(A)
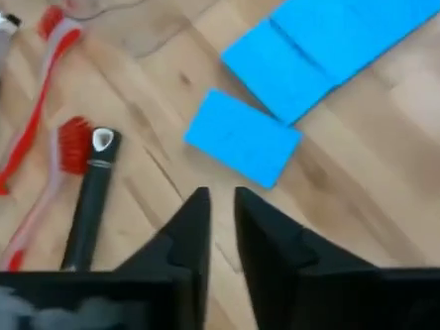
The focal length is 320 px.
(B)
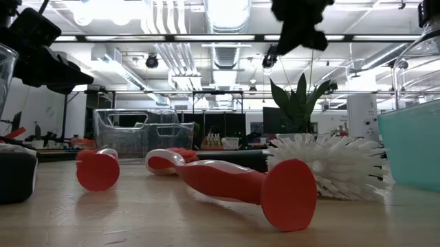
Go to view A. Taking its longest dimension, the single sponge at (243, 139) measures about 0.104 meters.
